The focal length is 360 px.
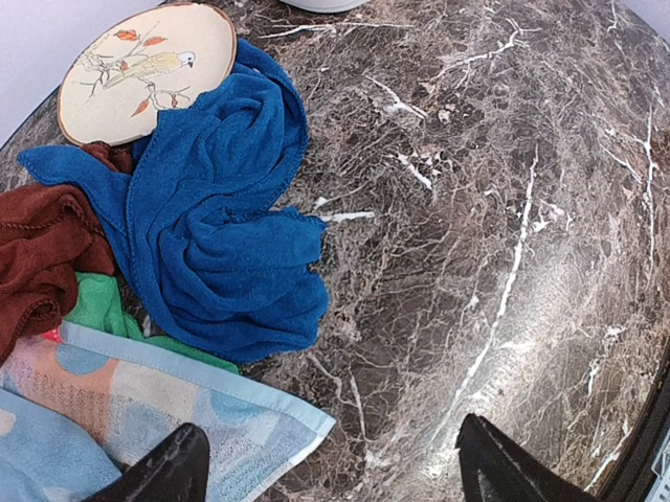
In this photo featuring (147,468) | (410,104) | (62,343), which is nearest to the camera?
(147,468)

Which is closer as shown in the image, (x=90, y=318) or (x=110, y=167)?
(x=90, y=318)

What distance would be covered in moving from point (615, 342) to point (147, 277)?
0.384 meters

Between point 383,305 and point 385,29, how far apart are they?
292 millimetres

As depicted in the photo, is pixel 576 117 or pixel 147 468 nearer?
pixel 147 468

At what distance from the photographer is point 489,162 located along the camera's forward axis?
289 millimetres

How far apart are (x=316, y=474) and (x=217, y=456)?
71mm

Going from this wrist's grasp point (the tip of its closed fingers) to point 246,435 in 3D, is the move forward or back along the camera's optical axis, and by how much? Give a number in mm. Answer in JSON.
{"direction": "forward", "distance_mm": 110}

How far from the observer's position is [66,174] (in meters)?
0.220

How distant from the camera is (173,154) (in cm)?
24.4

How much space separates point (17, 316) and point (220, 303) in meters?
0.146

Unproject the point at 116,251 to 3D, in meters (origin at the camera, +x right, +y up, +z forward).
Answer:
(-0.152, 0.001, 0.232)

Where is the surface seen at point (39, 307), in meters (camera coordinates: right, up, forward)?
(-0.187, -0.036, 0.181)

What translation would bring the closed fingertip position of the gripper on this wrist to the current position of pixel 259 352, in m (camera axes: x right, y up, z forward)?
(-0.047, -0.014, 0.140)

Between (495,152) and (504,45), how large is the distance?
16.8cm

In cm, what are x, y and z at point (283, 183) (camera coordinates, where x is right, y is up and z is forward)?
(-3.3, 5.2, 26.9)

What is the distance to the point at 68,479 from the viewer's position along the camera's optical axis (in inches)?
6.49

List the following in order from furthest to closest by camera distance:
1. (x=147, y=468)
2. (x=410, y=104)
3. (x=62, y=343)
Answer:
(x=410, y=104) → (x=62, y=343) → (x=147, y=468)

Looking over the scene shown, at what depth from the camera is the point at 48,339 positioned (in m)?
0.196

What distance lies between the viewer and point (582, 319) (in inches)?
9.84

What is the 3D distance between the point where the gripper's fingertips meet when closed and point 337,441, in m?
0.154

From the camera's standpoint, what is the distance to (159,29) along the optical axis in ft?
1.041

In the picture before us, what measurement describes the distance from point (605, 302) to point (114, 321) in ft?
1.325

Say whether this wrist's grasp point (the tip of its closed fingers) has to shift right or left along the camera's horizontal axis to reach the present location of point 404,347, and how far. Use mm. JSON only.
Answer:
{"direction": "right", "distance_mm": 53}

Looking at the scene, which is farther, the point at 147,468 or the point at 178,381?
the point at 178,381

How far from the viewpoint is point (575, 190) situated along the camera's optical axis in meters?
0.285

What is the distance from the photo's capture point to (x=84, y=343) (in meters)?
0.203
